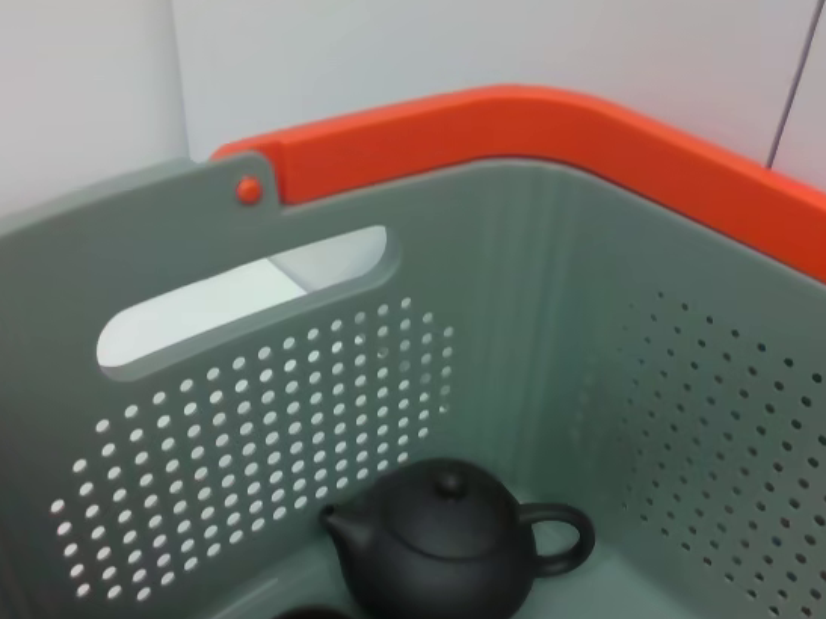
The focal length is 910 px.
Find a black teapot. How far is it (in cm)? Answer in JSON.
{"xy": [441, 560], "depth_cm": 34.9}
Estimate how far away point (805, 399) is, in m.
0.31
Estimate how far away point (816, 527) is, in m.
0.32
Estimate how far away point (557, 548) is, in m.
0.41
